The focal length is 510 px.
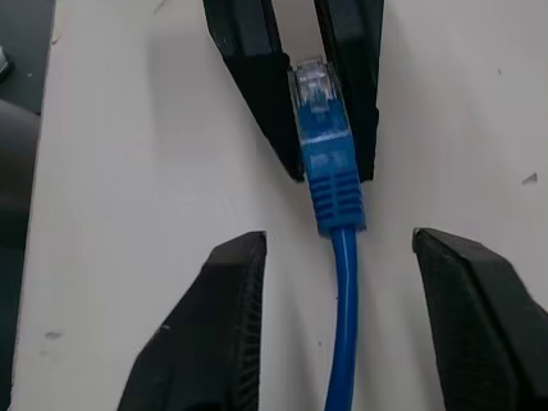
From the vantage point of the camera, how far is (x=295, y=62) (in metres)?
0.187

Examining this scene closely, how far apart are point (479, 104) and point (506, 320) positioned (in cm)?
12.9

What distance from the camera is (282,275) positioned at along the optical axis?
15.3 cm

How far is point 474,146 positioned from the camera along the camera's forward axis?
0.169m

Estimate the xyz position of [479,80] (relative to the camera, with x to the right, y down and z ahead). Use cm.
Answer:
(7.5, -4.6, 18.0)

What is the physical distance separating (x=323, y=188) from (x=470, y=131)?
81mm

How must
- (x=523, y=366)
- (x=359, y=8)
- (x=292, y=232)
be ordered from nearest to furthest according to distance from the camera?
(x=523, y=366) < (x=359, y=8) < (x=292, y=232)

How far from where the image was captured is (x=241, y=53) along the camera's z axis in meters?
0.125

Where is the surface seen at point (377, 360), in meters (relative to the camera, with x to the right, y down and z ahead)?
(0.029, 0.044, 0.141)

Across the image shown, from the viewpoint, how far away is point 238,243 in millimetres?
91

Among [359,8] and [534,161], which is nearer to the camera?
[359,8]

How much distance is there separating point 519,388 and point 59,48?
19.4cm

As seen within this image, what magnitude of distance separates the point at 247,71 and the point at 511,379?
92 mm

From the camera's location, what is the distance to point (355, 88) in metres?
0.125

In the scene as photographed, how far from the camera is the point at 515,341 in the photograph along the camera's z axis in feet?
0.206

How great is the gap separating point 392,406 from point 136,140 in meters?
0.118

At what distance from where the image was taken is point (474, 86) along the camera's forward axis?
179 millimetres

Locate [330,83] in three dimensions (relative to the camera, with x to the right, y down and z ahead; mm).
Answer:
(14, -30, 123)

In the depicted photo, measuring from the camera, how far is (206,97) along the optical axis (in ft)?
0.598

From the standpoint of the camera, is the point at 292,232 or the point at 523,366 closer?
the point at 523,366

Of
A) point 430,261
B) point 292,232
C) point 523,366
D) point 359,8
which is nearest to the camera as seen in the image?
point 523,366

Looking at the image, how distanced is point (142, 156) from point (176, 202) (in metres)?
0.022

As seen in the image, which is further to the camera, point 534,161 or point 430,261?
point 534,161
